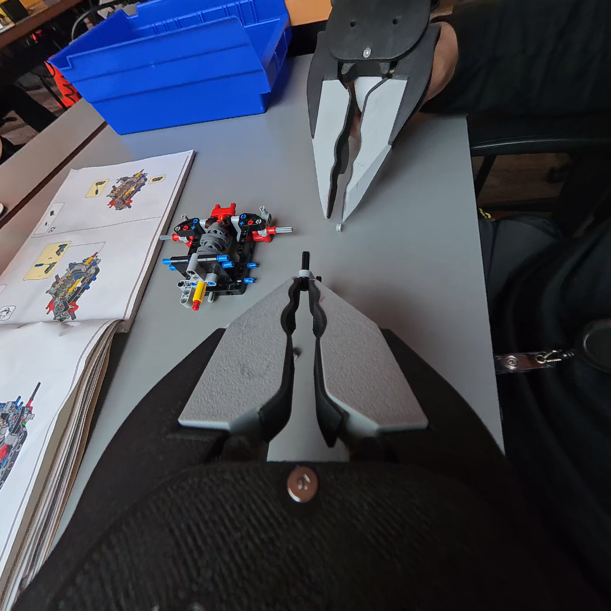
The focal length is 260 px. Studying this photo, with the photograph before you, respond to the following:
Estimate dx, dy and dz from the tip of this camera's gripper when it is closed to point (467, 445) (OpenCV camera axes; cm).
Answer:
(3.8, 4.8, -9.2)

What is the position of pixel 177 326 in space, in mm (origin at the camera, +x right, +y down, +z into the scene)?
(-108, 17, 217)

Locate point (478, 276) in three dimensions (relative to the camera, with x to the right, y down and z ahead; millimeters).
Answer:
(128, -22, 189)

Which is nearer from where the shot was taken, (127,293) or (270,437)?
(270,437)

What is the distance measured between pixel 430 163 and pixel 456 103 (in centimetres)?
8.5

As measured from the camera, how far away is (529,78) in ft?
0.81

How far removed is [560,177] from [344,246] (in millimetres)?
1374

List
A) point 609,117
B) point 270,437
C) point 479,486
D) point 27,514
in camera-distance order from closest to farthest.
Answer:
point 479,486 → point 270,437 → point 27,514 → point 609,117

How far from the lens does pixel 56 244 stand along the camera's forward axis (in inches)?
11.75

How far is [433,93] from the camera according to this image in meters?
0.23

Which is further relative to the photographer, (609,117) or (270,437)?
(609,117)

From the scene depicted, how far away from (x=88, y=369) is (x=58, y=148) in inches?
19.74

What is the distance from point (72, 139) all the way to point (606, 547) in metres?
0.80

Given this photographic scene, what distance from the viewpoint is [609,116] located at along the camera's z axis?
0.848ft

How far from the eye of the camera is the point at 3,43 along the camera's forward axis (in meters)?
1.14

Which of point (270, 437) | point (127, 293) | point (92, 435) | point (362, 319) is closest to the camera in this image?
point (270, 437)

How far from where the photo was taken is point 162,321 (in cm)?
22.2

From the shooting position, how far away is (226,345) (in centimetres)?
8.8

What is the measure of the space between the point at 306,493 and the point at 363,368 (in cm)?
3.8

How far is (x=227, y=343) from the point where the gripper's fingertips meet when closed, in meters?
0.07

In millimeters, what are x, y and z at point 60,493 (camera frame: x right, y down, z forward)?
(-156, 119, 163)

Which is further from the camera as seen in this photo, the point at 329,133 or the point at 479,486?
the point at 329,133

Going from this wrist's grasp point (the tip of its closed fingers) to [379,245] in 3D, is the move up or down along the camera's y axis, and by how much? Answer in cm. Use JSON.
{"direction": "up", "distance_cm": 3.6}

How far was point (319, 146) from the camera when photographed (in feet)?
0.70

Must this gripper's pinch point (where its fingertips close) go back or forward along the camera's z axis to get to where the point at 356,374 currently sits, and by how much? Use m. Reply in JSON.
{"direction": "back", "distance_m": 0.075}

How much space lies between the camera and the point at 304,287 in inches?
5.64

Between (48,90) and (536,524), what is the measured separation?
3554 millimetres
